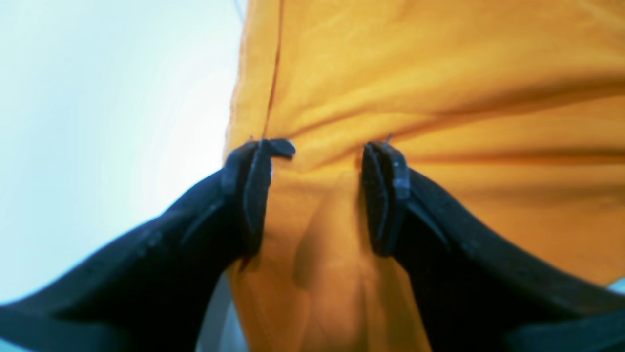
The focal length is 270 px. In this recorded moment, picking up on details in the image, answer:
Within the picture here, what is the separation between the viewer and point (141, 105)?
9.3 cm

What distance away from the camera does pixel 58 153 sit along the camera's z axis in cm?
8.7

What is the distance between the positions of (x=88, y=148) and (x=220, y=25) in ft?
0.212

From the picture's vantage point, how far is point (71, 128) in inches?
3.48

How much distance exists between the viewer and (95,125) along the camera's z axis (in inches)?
3.54

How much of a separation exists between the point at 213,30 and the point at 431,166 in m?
0.103

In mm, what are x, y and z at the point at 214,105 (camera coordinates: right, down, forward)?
(-39, -27, 99)

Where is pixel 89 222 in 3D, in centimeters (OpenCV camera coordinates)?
(-7.7, 1.5, 8.8)

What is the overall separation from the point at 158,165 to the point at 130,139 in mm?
13

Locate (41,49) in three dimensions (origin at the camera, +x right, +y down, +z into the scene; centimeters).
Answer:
(-9.4, -4.4, 8.8)

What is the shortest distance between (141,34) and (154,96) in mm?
23

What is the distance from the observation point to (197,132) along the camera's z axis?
0.097 meters

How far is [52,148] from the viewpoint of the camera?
8.7 centimetres

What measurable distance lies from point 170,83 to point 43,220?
0.201ft

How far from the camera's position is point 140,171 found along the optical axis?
9.2 cm

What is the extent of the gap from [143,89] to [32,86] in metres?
0.035

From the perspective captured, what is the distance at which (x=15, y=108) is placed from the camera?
86 millimetres

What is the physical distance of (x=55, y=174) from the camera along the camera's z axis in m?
0.087
